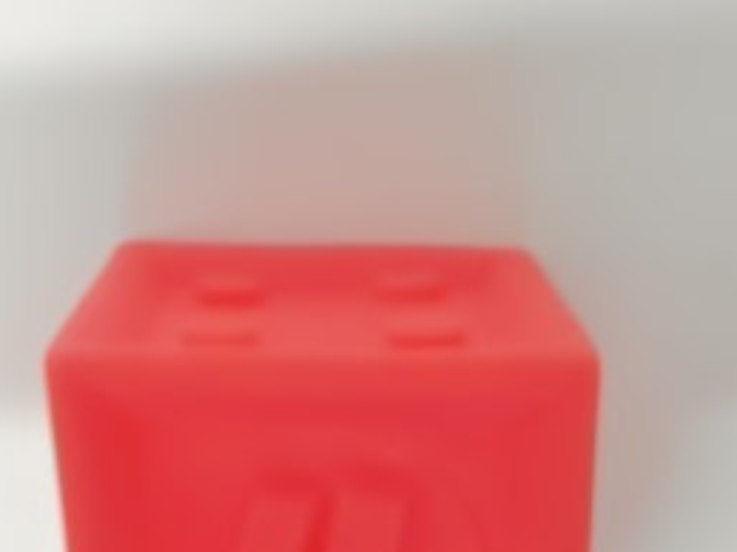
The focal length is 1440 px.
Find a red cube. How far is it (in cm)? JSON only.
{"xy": [325, 450], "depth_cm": 14.0}
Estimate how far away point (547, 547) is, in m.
0.144
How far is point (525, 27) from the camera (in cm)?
17.8
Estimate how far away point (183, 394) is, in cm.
13.6
